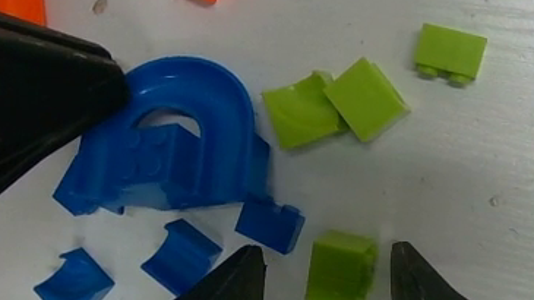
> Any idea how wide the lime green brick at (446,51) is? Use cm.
1.1 centimeters, roughly.
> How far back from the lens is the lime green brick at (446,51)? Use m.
I'd estimate 0.139 meters.
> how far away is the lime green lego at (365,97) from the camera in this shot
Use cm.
I'd estimate 13.7 centimeters.
